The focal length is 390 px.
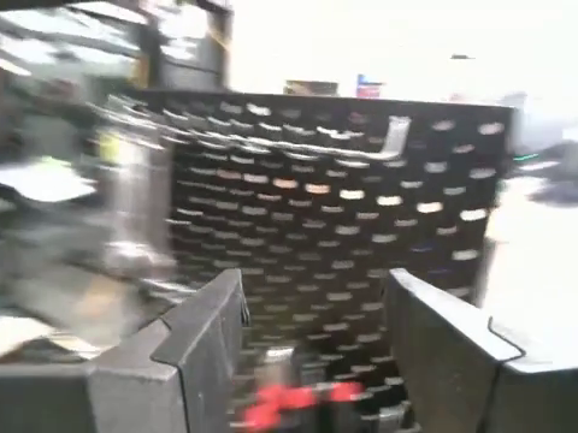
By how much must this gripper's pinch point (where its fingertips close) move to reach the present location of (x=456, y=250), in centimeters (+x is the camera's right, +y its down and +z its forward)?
(9.5, 0.2, 13.1)

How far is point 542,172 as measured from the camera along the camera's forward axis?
2.469 m

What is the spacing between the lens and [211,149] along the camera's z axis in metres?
0.306

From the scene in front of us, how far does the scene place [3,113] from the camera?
2810mm

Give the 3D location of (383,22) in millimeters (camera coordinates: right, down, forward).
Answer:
(647, -1334, 2678)

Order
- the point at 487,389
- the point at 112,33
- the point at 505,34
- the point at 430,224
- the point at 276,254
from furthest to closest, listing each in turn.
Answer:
the point at 112,33 → the point at 505,34 → the point at 276,254 → the point at 430,224 → the point at 487,389

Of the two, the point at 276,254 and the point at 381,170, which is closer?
the point at 381,170

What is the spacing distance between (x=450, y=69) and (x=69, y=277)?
2948 millimetres

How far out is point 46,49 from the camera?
2.986 m

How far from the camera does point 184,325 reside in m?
0.070

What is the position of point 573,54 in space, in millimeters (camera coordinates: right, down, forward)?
(1687, -960, 2329)

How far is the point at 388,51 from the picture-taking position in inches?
106.43

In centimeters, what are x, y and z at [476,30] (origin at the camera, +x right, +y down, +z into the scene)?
(118.8, -118.2, 248.6)

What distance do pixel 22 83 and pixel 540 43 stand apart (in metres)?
3.560

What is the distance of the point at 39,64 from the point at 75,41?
0.358m

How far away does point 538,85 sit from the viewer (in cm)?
242.1

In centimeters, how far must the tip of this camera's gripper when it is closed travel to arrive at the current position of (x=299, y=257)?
18.5

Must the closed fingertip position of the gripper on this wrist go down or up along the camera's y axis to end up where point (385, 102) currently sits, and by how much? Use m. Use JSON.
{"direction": "up", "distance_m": 0.088}

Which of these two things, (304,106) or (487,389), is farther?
(304,106)

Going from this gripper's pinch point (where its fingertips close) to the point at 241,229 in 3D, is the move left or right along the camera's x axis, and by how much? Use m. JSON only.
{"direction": "left", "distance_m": 0.046}

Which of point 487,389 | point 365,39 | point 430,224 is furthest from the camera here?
point 365,39

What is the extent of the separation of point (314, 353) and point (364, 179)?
14.3 cm

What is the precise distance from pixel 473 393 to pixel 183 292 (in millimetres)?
312

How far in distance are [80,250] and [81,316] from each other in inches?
41.21

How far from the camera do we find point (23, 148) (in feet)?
9.424

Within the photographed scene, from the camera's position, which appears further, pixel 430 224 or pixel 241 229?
pixel 241 229

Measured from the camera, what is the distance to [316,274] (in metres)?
0.290
